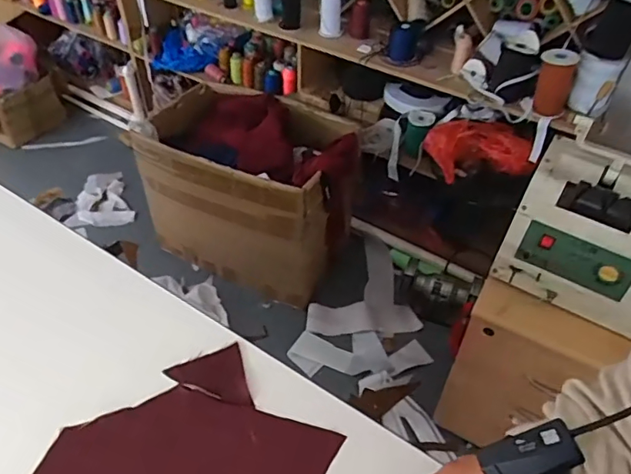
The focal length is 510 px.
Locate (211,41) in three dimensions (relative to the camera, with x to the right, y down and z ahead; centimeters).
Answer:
(-40.9, -76.6, 201.5)

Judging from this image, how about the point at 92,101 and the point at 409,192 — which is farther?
the point at 92,101

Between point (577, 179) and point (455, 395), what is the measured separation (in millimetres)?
611

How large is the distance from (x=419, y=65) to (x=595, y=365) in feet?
3.407

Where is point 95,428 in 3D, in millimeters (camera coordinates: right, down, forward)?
(-242, 210, 565)

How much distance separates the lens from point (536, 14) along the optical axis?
158.1 centimetres

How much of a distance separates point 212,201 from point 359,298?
2.057ft

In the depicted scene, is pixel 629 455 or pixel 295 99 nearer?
pixel 629 455

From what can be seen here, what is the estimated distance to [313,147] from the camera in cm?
174.7

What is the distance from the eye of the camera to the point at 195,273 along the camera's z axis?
1.921 meters

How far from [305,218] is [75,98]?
1.737m

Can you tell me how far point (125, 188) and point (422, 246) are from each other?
1.287 m

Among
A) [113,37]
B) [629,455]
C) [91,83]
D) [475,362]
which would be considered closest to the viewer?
[629,455]

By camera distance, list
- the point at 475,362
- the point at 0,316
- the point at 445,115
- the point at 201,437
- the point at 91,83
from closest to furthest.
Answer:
the point at 201,437, the point at 0,316, the point at 475,362, the point at 445,115, the point at 91,83

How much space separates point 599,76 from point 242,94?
1.154 m

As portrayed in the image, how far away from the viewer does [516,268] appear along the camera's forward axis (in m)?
1.076

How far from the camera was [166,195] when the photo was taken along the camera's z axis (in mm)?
1699

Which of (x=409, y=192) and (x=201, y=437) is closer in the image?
(x=201, y=437)

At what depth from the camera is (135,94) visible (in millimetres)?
2370

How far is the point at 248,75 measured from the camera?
2.015 metres

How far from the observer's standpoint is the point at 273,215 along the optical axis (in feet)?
4.917

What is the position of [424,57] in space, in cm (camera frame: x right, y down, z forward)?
(35.9, -59.2, 169.1)

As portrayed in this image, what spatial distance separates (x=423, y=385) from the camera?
62.37 inches
